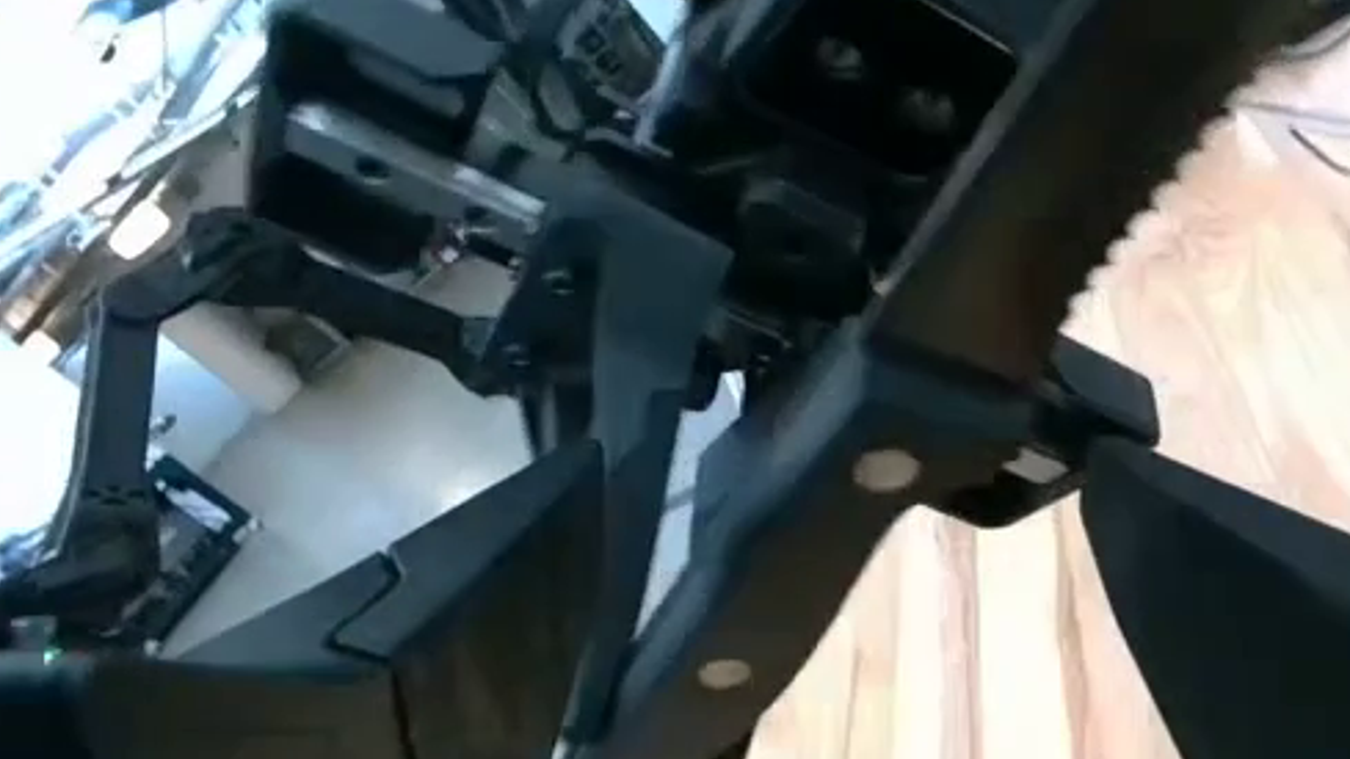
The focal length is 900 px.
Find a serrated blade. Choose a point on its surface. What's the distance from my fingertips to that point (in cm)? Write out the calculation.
Where the fingertips would meet: at (840, 476), depth ~ 10.9 cm
Serrated blade: at (1182, 4), depth ~ 7.3 cm
Forward = object depth - fingertip depth = 7.3 - 10.9 = -3.6 cm
Right of the fingertips ~ 2.5 cm
Down from the fingertips ~ -4.5 cm
Straight-line distance = sqrt(forward**2 + right**2 + down**2) = sqrt((-3.6)**2 + 2.5**2 + (-4.5)**2) = 6.3 cm
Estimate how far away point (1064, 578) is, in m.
0.400
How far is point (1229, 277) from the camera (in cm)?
46.8
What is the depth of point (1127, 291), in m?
0.517
